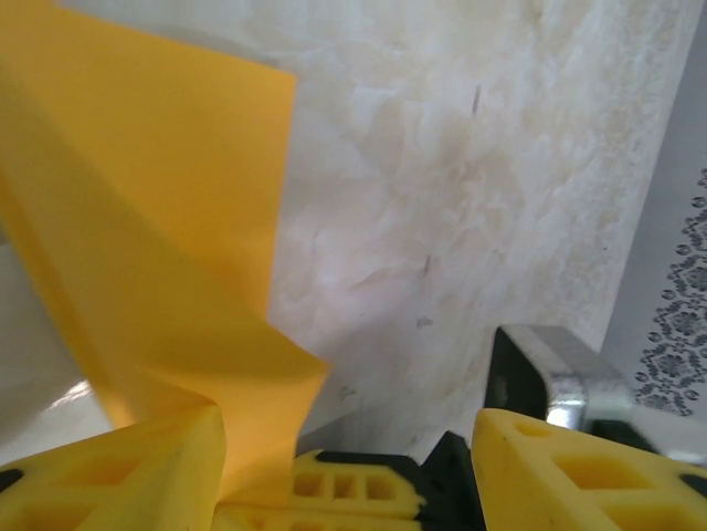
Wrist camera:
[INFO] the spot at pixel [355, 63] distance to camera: 13.1 cm
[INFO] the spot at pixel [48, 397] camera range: 9.4 cm
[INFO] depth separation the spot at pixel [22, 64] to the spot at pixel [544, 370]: 3.1 cm
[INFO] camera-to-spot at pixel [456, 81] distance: 17.1 cm
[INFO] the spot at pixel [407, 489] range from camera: 13.4 cm
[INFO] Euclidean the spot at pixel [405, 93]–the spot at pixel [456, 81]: 3.3 cm
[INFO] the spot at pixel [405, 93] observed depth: 15.1 cm
